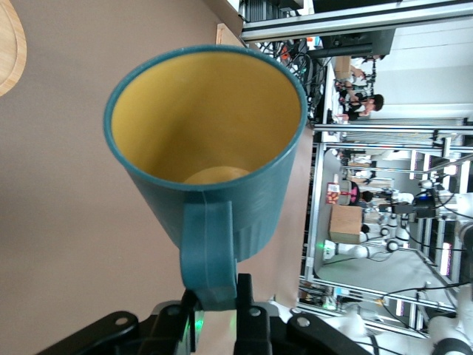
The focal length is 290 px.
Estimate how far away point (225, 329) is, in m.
0.836
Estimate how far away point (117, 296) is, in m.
0.449
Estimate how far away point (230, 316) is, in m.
0.869
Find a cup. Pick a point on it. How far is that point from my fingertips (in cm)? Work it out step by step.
Where the fingertips would meet: pixel (220, 289), depth ≈ 16.4 cm
Cup: pixel (215, 148), depth ≈ 17.5 cm
Forward = object depth − fingertip depth = 17.5 − 16.4 = 1.1 cm
Right of the fingertips ≈ -0.4 cm
Down from the fingertips ≈ -8.2 cm
Straight-line distance = √(forward² + right² + down²) = √(1.1² + (-0.4)² + (-8.2)²) = 8.3 cm
